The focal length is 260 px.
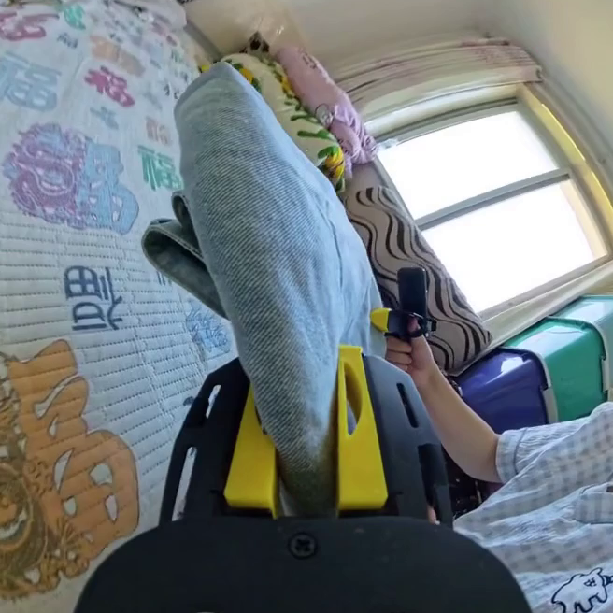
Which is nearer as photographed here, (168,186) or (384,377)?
(384,377)

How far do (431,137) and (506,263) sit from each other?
114.8cm

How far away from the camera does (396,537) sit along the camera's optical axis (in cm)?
4.0

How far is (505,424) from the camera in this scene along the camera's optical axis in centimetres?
76.6

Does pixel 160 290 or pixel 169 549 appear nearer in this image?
pixel 169 549

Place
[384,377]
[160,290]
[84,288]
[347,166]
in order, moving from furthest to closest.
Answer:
1. [347,166]
2. [160,290]
3. [84,288]
4. [384,377]

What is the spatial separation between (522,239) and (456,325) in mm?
1100

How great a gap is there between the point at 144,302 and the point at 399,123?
2.277 metres

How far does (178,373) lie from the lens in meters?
0.289

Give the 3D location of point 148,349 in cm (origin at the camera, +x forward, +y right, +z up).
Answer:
(26.4, -18.1, -4.5)

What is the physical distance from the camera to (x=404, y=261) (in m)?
1.285

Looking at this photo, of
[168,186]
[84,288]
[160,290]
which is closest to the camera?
[84,288]

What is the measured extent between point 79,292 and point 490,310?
75.91 inches

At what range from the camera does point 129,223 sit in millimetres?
302

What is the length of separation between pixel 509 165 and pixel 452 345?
163.9 cm

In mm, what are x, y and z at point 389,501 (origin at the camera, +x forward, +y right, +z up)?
(54, 22, -50)

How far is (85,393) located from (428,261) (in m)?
1.416

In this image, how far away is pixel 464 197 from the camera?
65.54 inches

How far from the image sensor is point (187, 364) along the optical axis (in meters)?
0.307

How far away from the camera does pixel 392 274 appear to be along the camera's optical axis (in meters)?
1.291

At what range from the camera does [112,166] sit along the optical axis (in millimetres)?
299

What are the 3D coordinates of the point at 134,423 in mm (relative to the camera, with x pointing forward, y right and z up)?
(208, -171, -110)

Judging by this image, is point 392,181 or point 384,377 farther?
point 392,181
